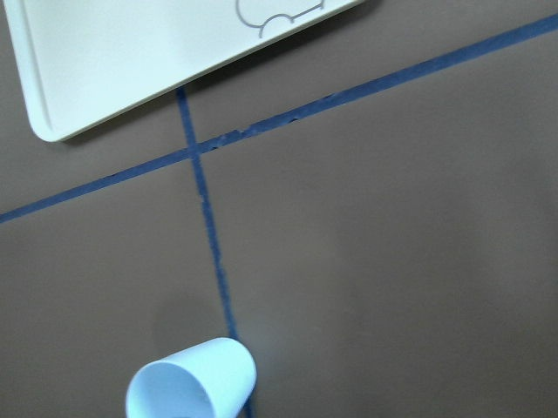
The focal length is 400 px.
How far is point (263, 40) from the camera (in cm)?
33.0
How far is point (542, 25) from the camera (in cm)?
26.8
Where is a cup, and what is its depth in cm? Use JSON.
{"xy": [206, 380], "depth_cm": 27.6}
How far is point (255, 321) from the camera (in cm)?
34.9
